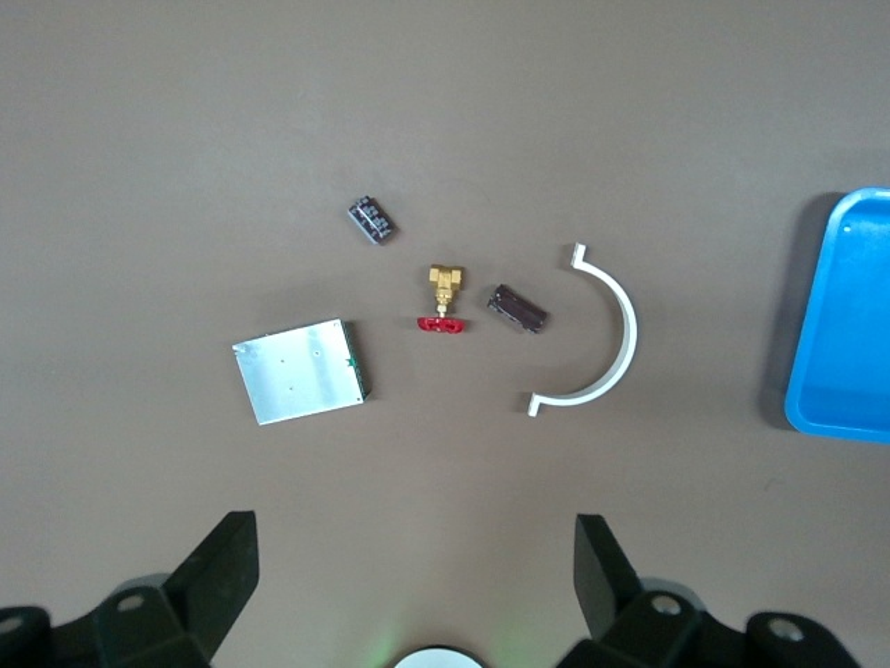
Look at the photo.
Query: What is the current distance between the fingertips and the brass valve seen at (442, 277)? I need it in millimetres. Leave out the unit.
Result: 443
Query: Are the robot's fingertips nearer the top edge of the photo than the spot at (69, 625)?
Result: yes
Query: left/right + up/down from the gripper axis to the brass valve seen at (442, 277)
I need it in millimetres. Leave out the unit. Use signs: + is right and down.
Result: 2, -92
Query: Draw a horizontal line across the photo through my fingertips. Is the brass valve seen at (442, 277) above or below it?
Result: above
